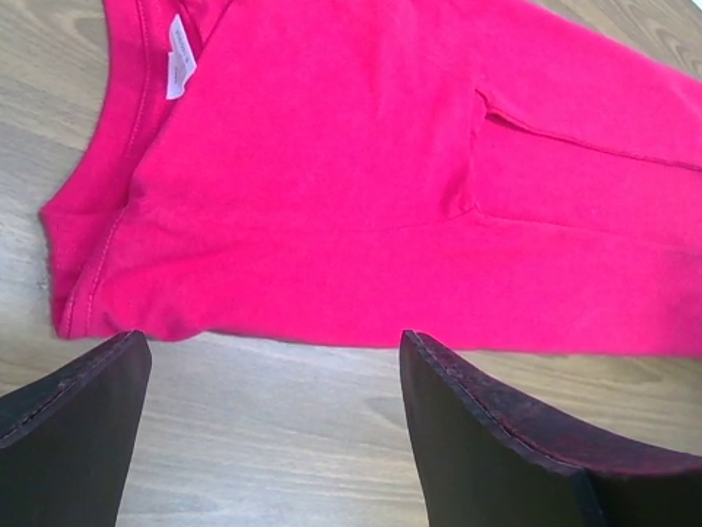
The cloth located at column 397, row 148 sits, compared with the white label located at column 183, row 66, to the right in the photo.
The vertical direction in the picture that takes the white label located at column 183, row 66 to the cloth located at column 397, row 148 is down.
